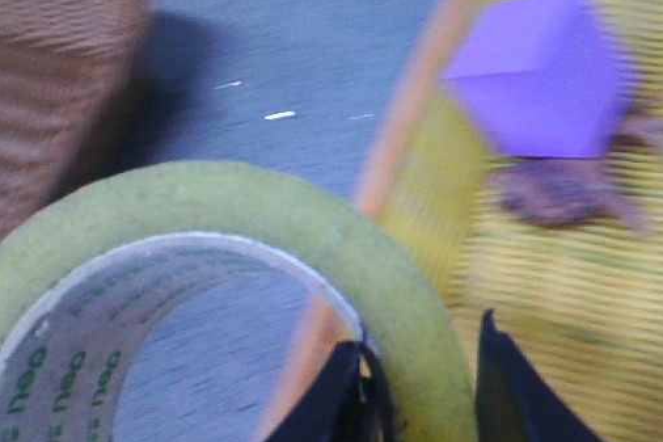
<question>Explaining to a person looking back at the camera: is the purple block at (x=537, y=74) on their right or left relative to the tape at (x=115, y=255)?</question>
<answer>Left</answer>
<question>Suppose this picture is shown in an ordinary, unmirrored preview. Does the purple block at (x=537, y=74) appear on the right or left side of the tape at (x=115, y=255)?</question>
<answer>Right</answer>
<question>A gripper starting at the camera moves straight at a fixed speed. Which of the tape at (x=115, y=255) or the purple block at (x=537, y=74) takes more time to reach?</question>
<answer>The purple block</answer>
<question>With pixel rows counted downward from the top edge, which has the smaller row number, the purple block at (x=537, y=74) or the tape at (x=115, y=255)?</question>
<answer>The purple block</answer>
